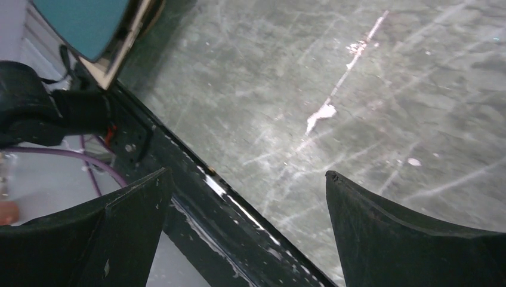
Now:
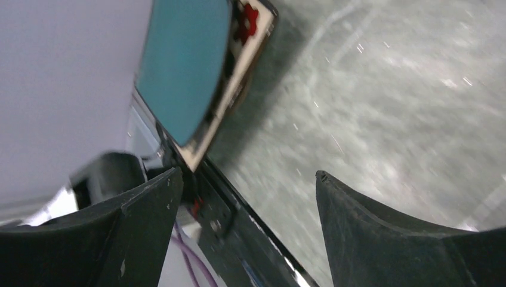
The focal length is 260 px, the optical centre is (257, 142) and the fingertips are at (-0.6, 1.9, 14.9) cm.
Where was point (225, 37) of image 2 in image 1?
out of view
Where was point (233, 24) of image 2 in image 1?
out of view
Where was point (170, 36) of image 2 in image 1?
out of view
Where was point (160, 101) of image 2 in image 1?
[66, 18]
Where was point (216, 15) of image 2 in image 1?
out of view
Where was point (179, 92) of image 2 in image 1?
[88, 8]
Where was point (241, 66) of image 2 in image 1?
out of view
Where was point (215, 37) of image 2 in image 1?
out of view
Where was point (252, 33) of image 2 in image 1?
out of view
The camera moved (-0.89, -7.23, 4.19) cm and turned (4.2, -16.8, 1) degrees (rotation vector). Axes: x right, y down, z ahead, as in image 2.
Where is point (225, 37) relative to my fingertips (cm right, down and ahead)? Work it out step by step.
Same point in image 1: out of view, so can't triangulate
Depth by eye ≈ 24.3 cm
Right of the camera = (x − centre x) × depth ÷ focal length = (225 − 257) × 24.3 ÷ 260 = -3.0 cm
Down from the camera = (y − centre y) × depth ÷ focal length = (37 − 142) × 24.3 ÷ 260 = -9.8 cm
From the fingertips = (right, down, depth) − fingertips = (-3.0, -9.8, 24.3) − (-0.6, 1.9, 14.9) = (-2.4, -11.7, 9.4) cm
Between the fingers? no
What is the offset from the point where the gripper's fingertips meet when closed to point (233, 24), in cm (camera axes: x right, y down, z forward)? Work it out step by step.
Same point in image 1: out of view, so can't triangulate
Depth by eye ≈ 26.4 cm
Right of the camera = (x − centre x) × depth ÷ focal length = (233 − 257) × 26.4 ÷ 260 = -2.4 cm
Down from the camera = (y − centre y) × depth ÷ focal length = (24 − 142) × 26.4 ÷ 260 = -12.0 cm
From the fingertips = (right, down, depth) − fingertips = (-2.4, -12.0, 26.4) − (-0.6, 1.9, 14.9) = (-1.8, -13.9, 11.5) cm
Between the fingers? no
